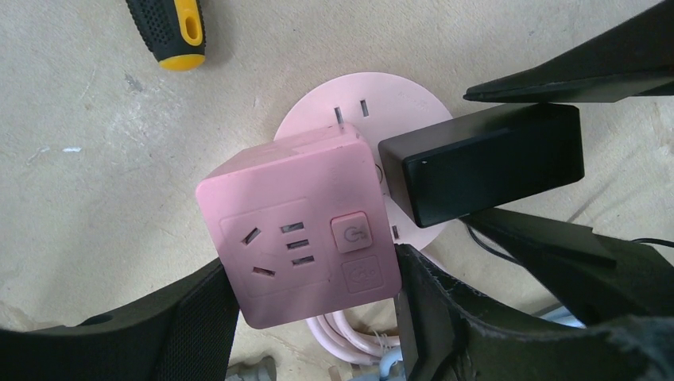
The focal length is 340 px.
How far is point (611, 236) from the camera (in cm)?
22.6
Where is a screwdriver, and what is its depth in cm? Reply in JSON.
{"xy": [167, 19], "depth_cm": 14.4}
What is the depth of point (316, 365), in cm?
24.7
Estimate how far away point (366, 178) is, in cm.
10.6
